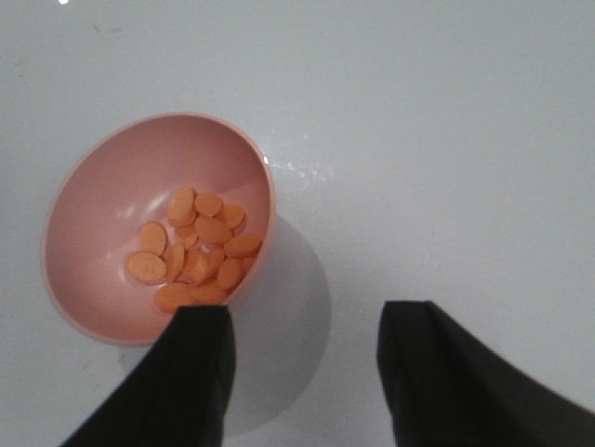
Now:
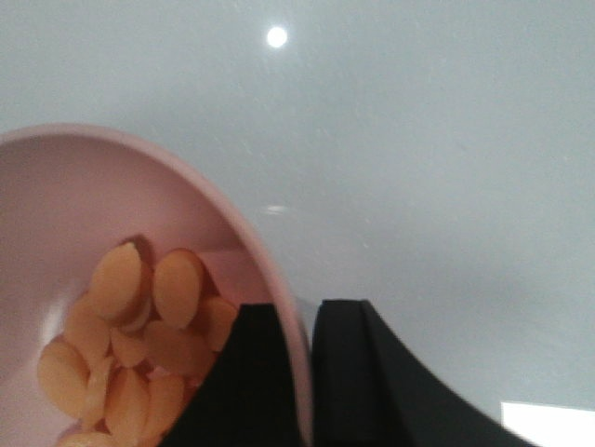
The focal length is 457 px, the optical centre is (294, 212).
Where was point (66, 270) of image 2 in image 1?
[140, 126]
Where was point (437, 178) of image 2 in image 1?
[334, 120]
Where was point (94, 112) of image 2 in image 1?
[147, 93]
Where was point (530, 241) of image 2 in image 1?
[377, 147]
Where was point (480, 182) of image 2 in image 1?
[354, 121]
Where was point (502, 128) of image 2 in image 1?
[366, 97]
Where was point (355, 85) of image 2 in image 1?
[295, 79]
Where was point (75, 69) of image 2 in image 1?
[139, 72]
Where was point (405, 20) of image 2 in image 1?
[322, 52]
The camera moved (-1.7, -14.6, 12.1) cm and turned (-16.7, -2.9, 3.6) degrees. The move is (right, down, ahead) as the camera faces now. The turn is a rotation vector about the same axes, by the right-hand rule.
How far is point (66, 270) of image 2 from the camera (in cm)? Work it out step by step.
Match in image 1: (140, 126)
Lens distortion: small
Without the rotation = (140, 126) rotated by (16.7, 2.9, -3.6) degrees = (141, -11)
Disparity in y = -11 - 270 = -281 px
Pixels from centre = -11 - 212 = -223 px
Depth = (focal length · move down - pixels from centre · move ahead) / disparity = (457 · (-14.6) - (-223) · 12.1) / (-281) = (-6672.2 - (-2698.3)) / (-281) = -3973.9 / (-281) = 14.1 cm
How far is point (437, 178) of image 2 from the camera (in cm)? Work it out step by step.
Match in image 1: (334, 120)
Lens distortion: small
Without the rotation = (334, 120) rotated by (16.7, 2.9, -3.6) degrees = (352, -36)
Disparity in y = -36 - 178 = -214 px
Pixels from centre = -36 - 212 = -248 px
Depth = (focal length · move down - pixels from centre · move ahead) / disparity = (457 · (-14.6) - (-248) · 12.1) / (-214) = (-6672.2 - (-3000.8)) / (-214) = -3671.4 / (-214) = 17.2 cm
